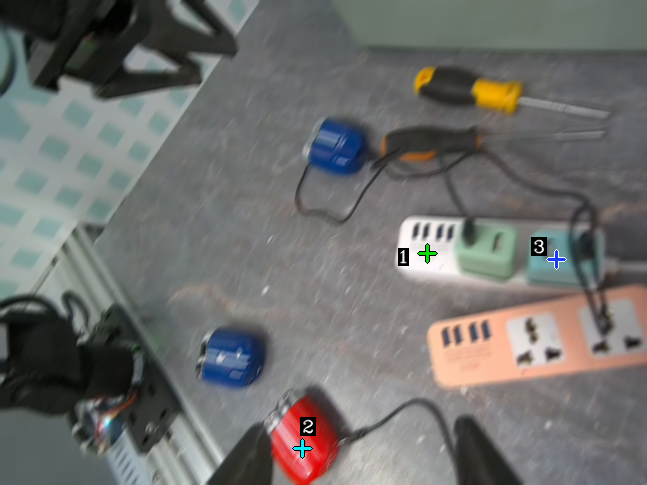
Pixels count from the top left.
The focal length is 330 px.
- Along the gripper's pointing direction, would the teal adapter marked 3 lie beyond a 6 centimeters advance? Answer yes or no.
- Yes.
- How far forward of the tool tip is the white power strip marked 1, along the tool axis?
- The white power strip marked 1: 20.9 centimeters.
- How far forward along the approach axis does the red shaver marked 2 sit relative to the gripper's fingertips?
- 13.1 centimeters along the approach axis.
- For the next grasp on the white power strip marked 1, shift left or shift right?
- Right.
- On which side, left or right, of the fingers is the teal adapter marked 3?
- Right!
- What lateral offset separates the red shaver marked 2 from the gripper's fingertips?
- Around 5.2 centimeters left.
